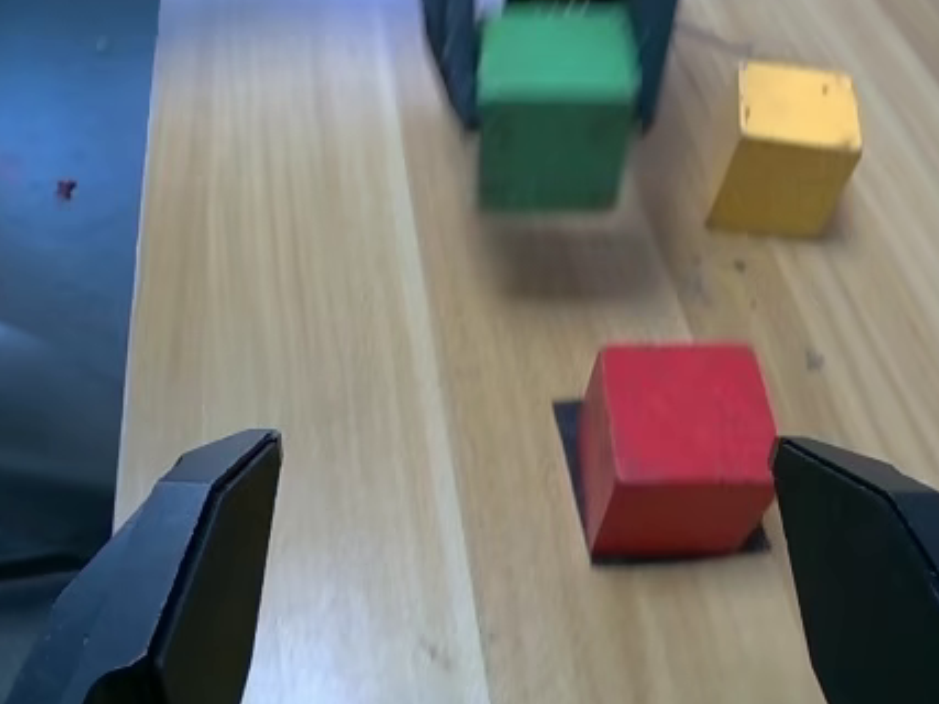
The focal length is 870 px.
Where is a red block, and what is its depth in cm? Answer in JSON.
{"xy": [685, 447], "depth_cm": 19.4}
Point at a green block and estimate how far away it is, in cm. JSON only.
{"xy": [557, 106], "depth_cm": 21.3}
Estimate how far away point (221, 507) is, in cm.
9.8
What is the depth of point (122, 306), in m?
1.16
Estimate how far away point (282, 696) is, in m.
0.20
